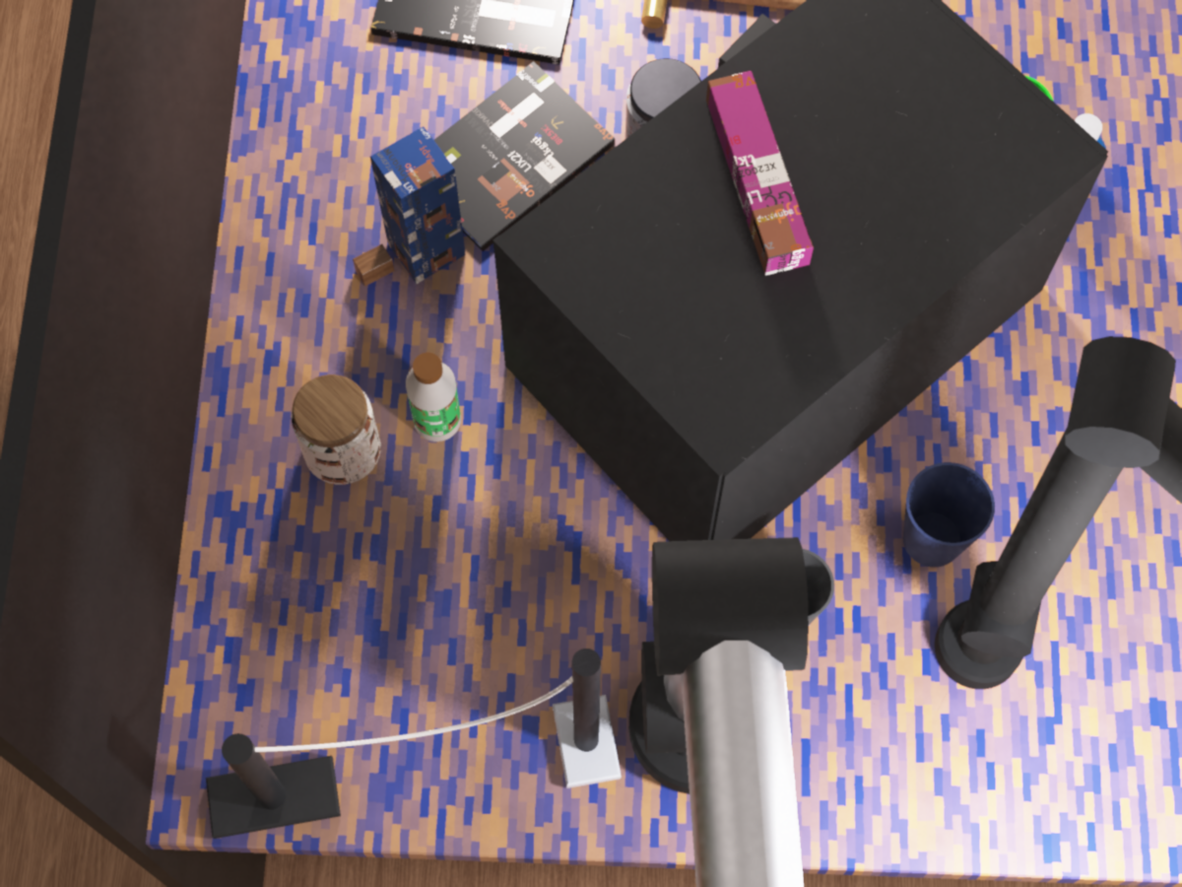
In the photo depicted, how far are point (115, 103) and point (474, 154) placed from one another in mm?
567

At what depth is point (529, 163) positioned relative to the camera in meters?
2.227

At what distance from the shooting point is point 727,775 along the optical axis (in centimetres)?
151.1

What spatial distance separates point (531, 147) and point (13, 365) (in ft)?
3.556

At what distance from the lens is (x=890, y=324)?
1.842 m

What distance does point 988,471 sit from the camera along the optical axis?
6.909 feet

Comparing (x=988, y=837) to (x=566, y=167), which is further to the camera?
(x=566, y=167)

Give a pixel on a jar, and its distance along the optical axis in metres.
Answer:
[336,429], 1.995 metres

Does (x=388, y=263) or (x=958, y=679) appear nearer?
(x=958, y=679)

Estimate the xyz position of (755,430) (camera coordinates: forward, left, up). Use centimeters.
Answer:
(180.2, -15.1, 1.2)

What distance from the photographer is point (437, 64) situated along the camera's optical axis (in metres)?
2.291

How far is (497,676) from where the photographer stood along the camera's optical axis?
202.2 cm

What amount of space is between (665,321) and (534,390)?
0.311 metres

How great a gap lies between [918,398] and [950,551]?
21.9 cm

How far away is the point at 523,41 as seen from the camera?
2.285m

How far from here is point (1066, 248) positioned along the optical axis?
86.78 inches

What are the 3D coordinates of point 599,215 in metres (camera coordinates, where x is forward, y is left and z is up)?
(1.883, -0.008, 0.219)

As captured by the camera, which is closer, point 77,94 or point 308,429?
point 77,94
